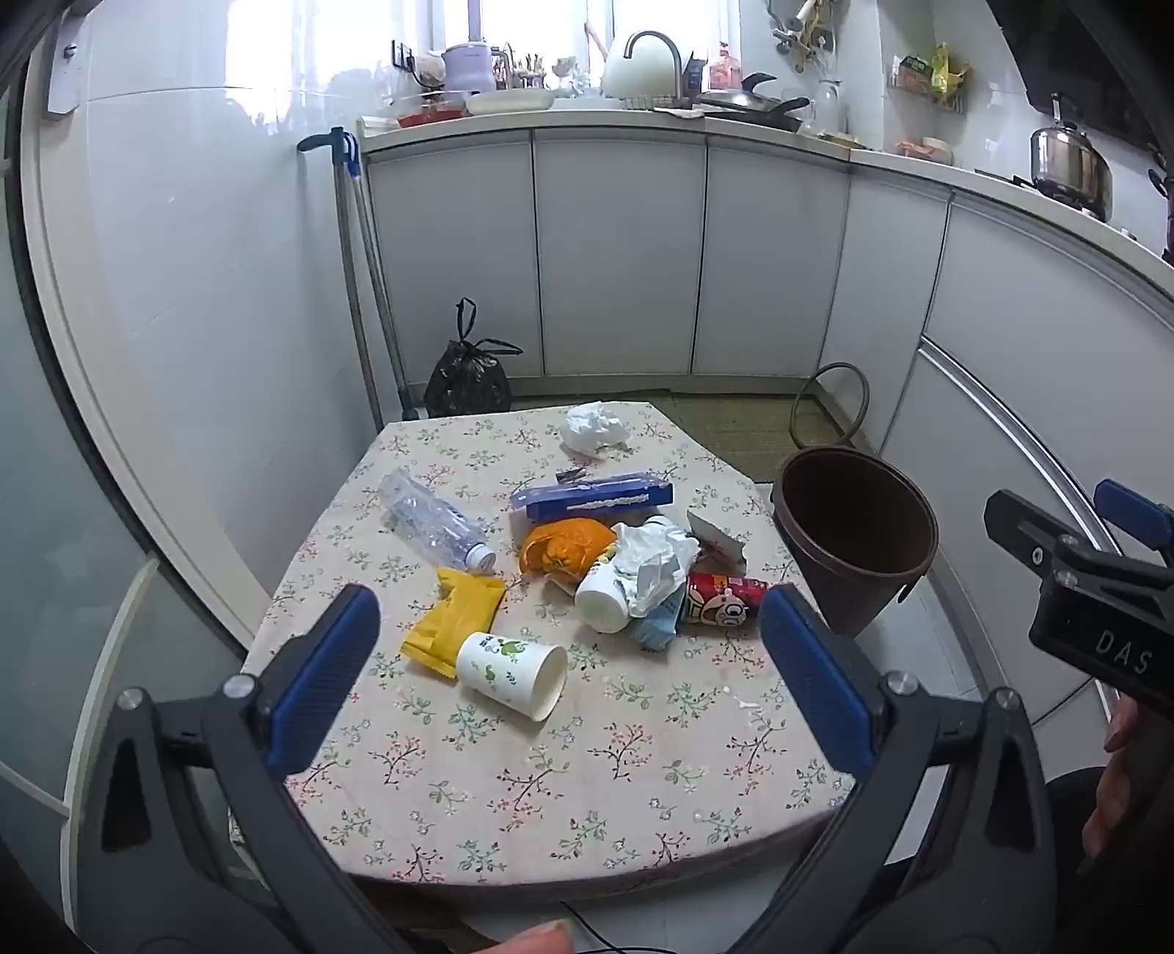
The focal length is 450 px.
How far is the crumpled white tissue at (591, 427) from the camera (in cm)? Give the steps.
Actual size ≈ 8.6 cm
Edge pixels: (563, 442), (617, 415)
Size in the image = sqrt((617 - 563)^2 + (442 - 415)^2) = 60 px
Depth = focal length * actual size / size in the image = 450 * 8.6 / 60 = 64.5 cm
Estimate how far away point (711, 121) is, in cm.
74.5
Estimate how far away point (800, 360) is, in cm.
115.1
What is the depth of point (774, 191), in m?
0.86
